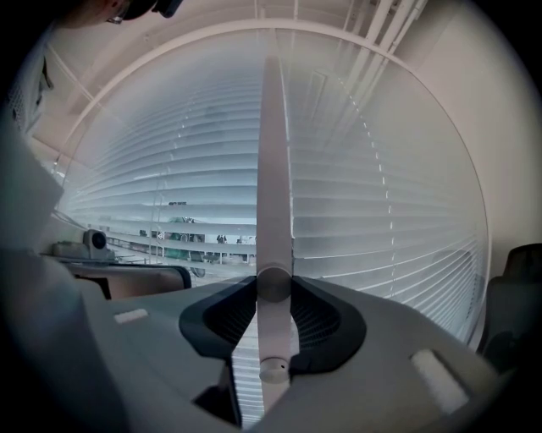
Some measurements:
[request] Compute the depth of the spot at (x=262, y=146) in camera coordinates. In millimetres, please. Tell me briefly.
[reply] Measured from the camera, the spot at (x=262, y=146) is 128 mm away.
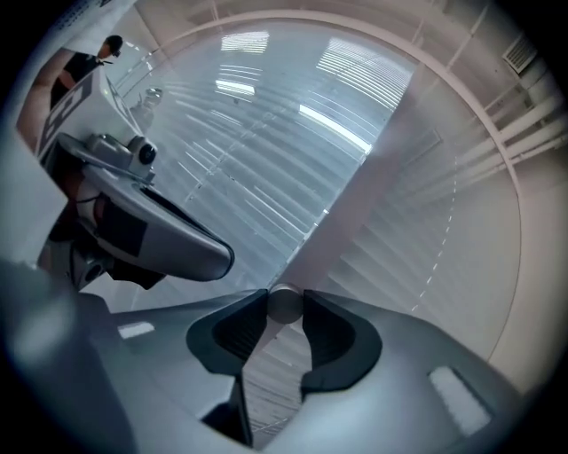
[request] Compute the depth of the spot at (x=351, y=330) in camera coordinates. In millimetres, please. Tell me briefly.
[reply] Measured from the camera, the spot at (x=351, y=330) is 50 mm away.
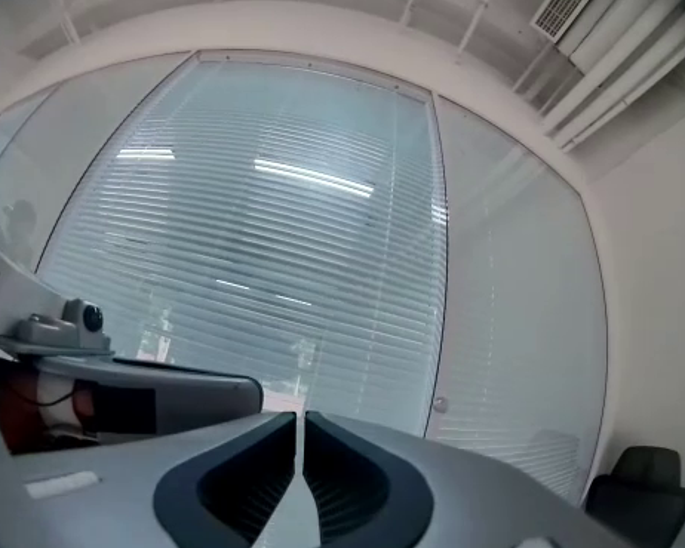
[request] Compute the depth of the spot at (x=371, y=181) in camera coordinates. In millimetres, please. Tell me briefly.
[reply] Measured from the camera, the spot at (x=371, y=181) is 559 mm away.
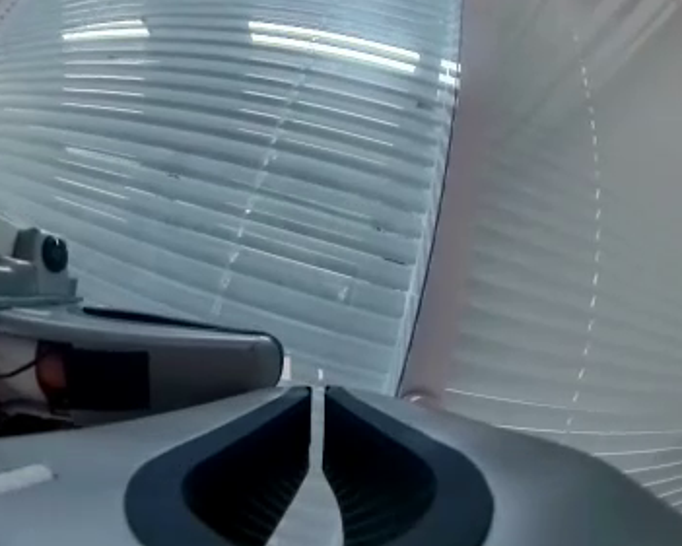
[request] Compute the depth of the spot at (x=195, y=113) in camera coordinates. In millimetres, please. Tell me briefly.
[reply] Measured from the camera, the spot at (x=195, y=113) is 236 mm away.
